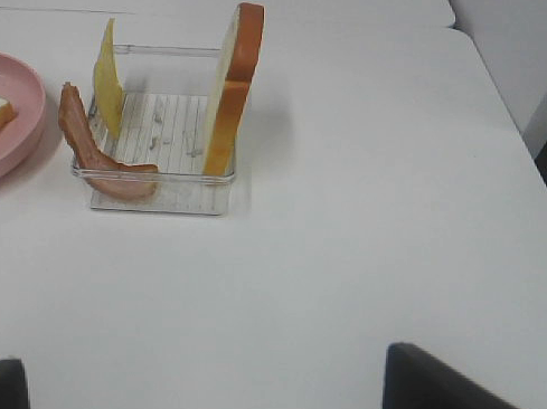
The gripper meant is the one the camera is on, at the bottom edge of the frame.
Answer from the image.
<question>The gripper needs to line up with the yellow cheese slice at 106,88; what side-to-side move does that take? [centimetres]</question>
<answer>7.6 centimeters left, approximately.</answer>
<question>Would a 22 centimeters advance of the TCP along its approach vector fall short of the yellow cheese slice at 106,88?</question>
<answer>Yes</answer>
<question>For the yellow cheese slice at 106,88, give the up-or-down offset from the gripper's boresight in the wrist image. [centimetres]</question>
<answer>Nudge it 2.2 centimeters up.</answer>
